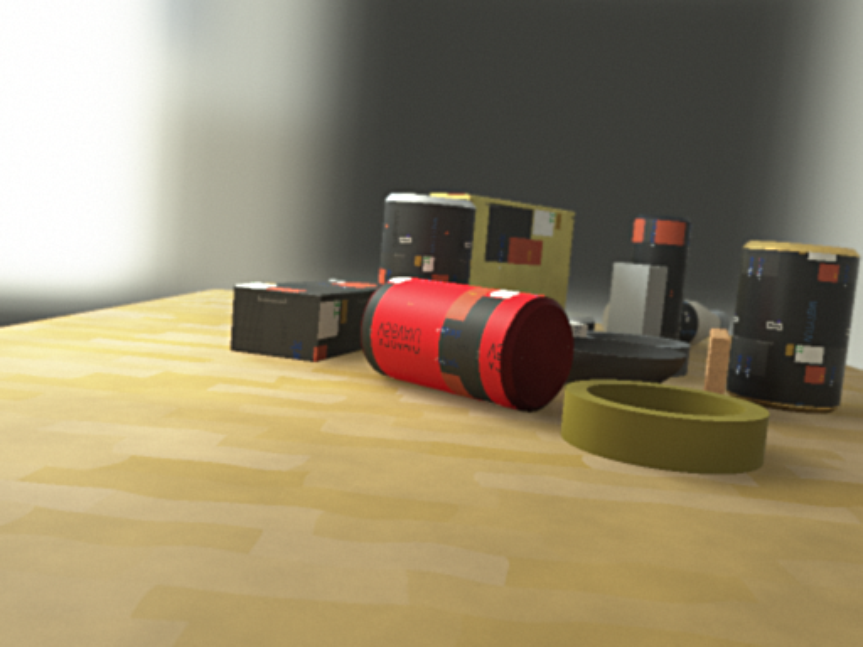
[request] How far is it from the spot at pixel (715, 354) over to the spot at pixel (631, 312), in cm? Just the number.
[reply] 27
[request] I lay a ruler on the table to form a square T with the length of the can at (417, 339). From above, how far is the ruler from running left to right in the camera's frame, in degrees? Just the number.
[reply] 46
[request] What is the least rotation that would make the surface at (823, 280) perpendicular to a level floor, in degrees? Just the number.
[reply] 0
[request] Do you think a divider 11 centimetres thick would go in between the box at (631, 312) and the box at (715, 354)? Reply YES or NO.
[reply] YES
